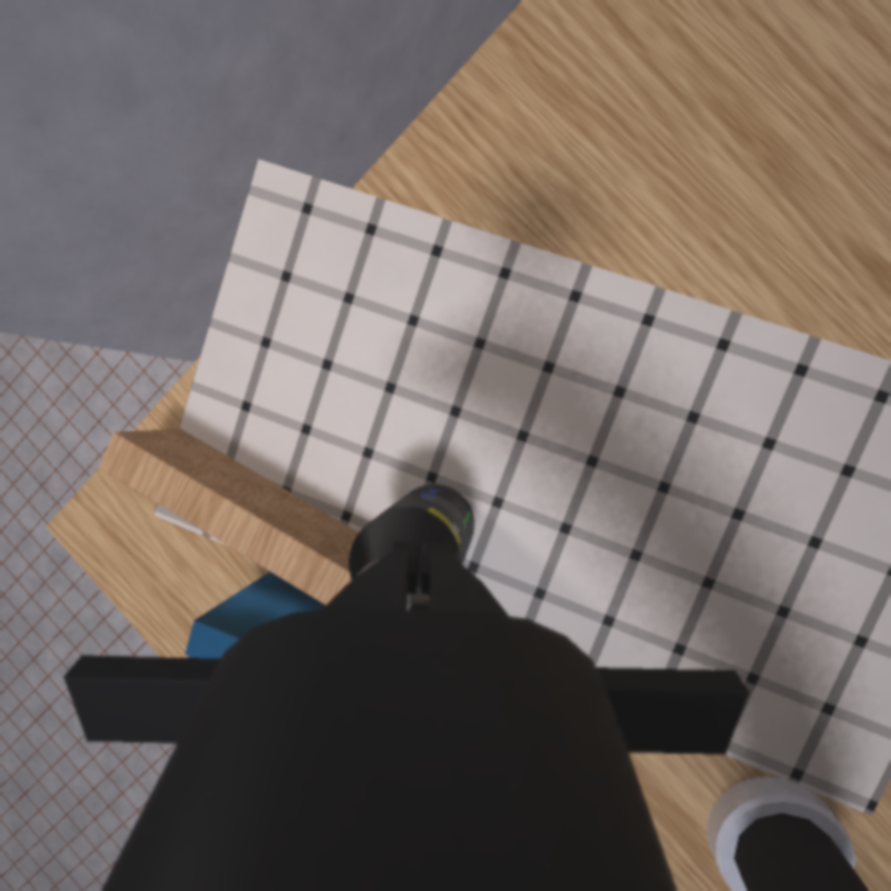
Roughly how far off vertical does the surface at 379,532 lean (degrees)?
30
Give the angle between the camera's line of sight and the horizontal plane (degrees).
81
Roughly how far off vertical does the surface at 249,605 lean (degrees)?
0
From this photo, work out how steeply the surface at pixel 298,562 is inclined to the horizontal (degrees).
0
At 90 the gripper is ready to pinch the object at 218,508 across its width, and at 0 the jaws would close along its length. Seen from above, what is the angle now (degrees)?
26
